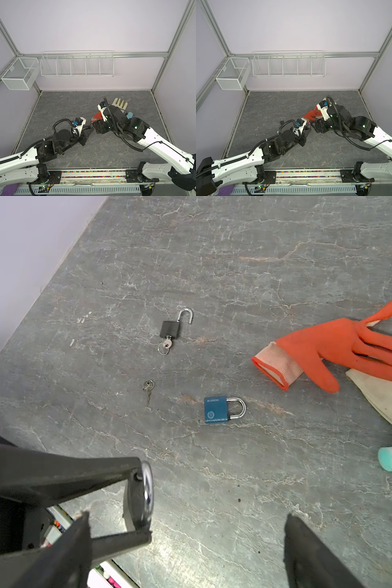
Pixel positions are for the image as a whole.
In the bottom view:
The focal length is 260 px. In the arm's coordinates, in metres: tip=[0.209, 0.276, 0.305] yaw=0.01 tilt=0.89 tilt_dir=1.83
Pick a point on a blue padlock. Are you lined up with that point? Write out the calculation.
Blue padlock: pixel (223, 410)
Going straight down, the gripper lands at: (245, 504)
Gap right in the picture ≈ -0.022 m
Gap up in the picture ≈ 0.120 m
Picture right, in the arm's axes = (cos(yaw), sin(yaw)) = (cos(0.01), sin(0.01)) = (1.000, 0.010)
Picture up, in the arm's axes = (-sin(yaw), cos(yaw)) = (-0.010, 1.000)
Move = gap right * picture right + gap up * picture up = -0.022 * (1.000, 0.010) + 0.120 * (-0.010, 1.000) = (-0.023, 0.120) m
Goal = tip + move = (0.209, 0.276) + (-0.023, 0.120) = (0.186, 0.396) m
Distance to move = sqrt((-0.023)^2 + 0.120^2) = 0.122 m
Lined up (within 0.02 m)? 0.122 >= 0.02, so no
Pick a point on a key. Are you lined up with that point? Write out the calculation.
Key: pixel (148, 387)
Going straight down, the gripper lands at: (245, 504)
Gap right in the picture ≈ -0.149 m
Gap up in the picture ≈ 0.174 m
Picture right, in the arm's axes = (cos(yaw), sin(yaw)) = (cos(0.01), sin(0.01)) = (1.000, 0.010)
Picture up, in the arm's axes = (-sin(yaw), cos(yaw)) = (-0.010, 1.000)
Move = gap right * picture right + gap up * picture up = -0.149 * (1.000, 0.010) + 0.174 * (-0.010, 1.000) = (-0.151, 0.173) m
Goal = tip + move = (0.209, 0.276) + (-0.151, 0.173) = (0.058, 0.449) m
Distance to move = sqrt((-0.151)^2 + 0.173^2) = 0.230 m
Lined up (within 0.02 m)? 0.230 >= 0.02, so no
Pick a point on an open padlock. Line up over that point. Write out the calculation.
Open padlock: pixel (172, 329)
Going straight down, the gripper lands at: (245, 504)
Gap right in the picture ≈ -0.105 m
Gap up in the picture ≈ 0.270 m
Picture right, in the arm's axes = (cos(yaw), sin(yaw)) = (cos(0.01), sin(0.01)) = (1.000, 0.010)
Picture up, in the arm's axes = (-sin(yaw), cos(yaw)) = (-0.010, 1.000)
Move = gap right * picture right + gap up * picture up = -0.105 * (1.000, 0.010) + 0.270 * (-0.010, 1.000) = (-0.108, 0.269) m
Goal = tip + move = (0.209, 0.276) + (-0.108, 0.269) = (0.101, 0.545) m
Distance to move = sqrt((-0.108)^2 + 0.269^2) = 0.290 m
Lined up before the move (within 0.02 m)? 0.290 >= 0.02, so no
